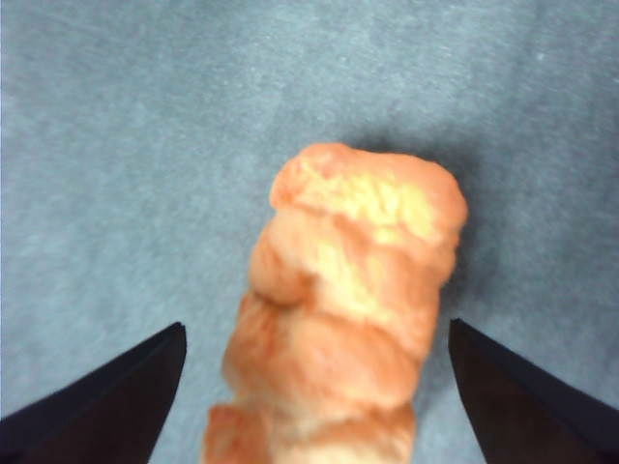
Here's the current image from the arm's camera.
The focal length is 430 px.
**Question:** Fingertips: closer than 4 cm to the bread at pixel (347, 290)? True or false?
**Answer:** True

